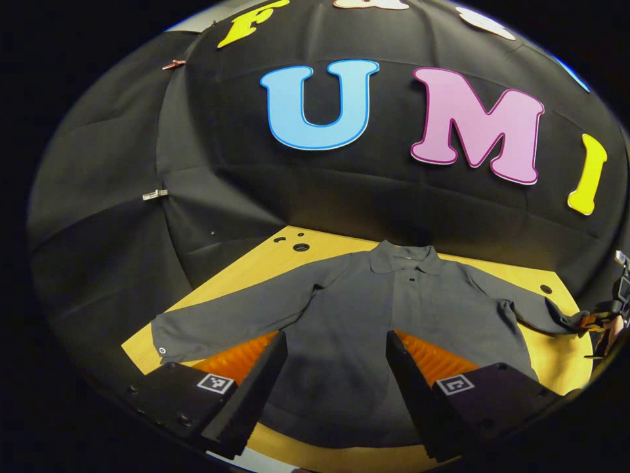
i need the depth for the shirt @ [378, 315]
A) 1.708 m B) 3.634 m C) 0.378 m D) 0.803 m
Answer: C
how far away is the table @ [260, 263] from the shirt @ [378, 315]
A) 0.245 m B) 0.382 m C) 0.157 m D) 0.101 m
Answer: B
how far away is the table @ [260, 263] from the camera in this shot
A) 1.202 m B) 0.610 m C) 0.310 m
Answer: B
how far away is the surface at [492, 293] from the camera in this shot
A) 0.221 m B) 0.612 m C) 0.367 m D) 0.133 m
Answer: C
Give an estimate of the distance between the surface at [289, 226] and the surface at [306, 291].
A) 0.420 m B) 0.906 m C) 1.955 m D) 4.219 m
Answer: A
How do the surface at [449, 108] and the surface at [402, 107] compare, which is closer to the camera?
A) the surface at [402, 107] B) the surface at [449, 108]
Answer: B
